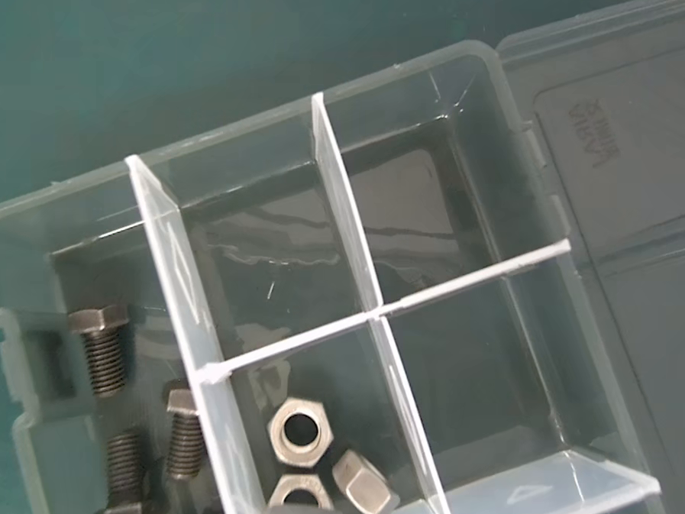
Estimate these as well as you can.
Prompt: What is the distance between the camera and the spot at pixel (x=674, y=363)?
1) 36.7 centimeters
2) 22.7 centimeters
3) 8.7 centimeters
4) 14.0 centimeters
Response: 2

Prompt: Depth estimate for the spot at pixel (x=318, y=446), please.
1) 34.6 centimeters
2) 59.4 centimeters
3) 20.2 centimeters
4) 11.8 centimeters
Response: 3

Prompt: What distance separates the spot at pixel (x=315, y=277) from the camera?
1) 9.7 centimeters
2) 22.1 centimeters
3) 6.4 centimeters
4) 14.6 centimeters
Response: 2

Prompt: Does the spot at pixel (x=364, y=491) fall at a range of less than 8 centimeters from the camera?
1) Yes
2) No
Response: 2

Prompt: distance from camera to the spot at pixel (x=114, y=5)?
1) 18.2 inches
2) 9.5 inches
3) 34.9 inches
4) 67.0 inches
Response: 2

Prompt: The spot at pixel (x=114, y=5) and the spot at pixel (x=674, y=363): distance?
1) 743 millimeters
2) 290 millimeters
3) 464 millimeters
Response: 2

